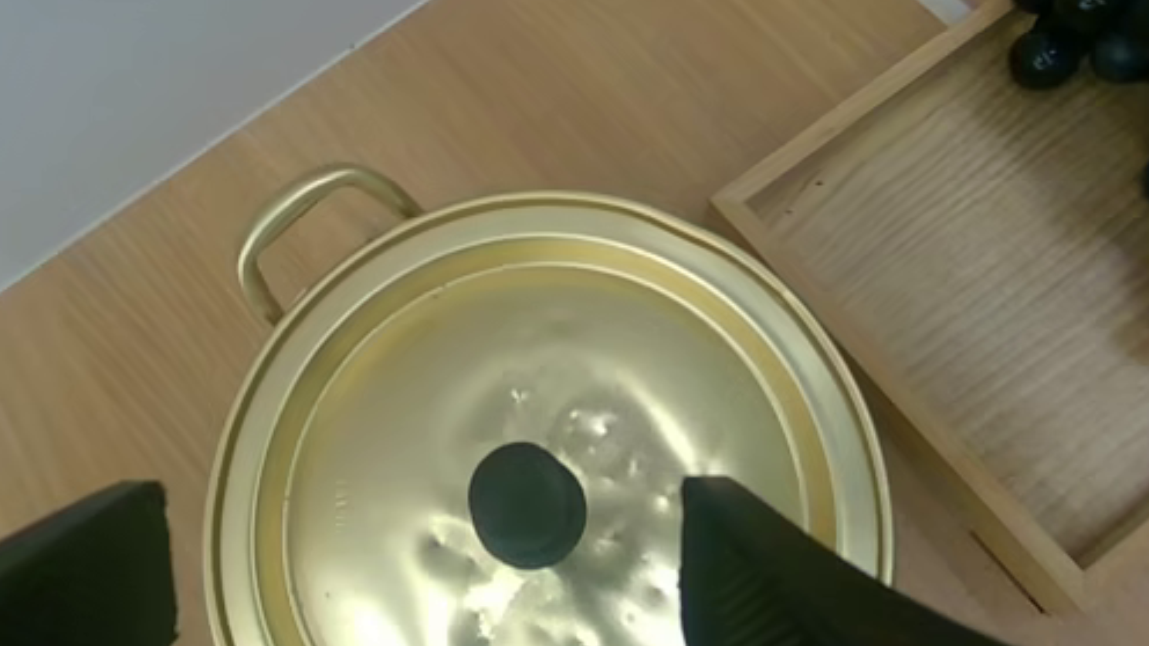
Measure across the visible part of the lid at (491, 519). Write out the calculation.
True size ≈ 16.9 cm
Opposite edges: (209, 519), (888, 519)
Size in the image = 888 - 209 = 679 px
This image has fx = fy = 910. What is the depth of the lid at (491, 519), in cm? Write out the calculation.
Depth = focal length × true size / size in the image = 910 × 16.9 / 679 = 22.6 cm
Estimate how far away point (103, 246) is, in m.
0.350
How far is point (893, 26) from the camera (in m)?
0.340
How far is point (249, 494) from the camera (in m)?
0.235
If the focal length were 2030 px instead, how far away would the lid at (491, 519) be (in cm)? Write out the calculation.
Depth = focal length × true size / size in the image = 2030 × 16.9 / 679 = 50.5 cm
